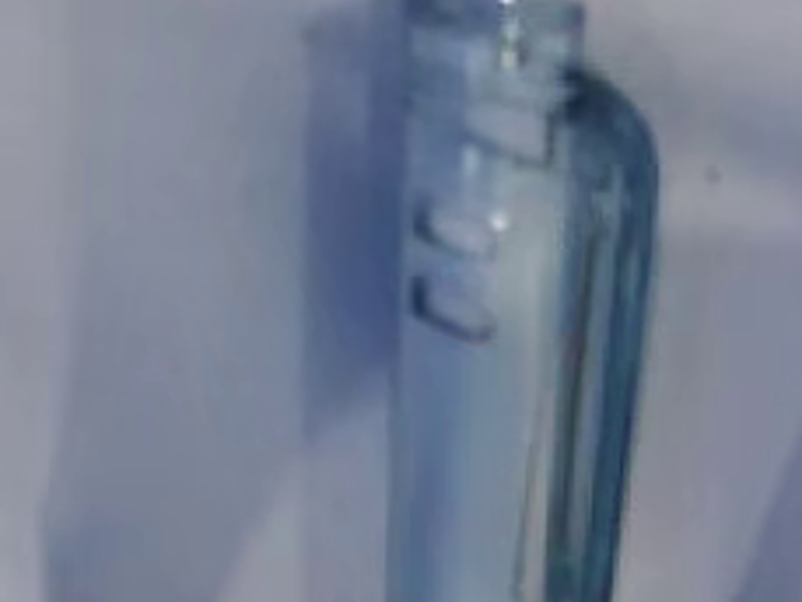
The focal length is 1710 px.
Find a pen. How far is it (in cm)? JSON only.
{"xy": [530, 194], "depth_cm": 10.0}
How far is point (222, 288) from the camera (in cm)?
11.3
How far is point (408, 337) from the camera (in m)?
0.11
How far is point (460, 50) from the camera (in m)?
0.10
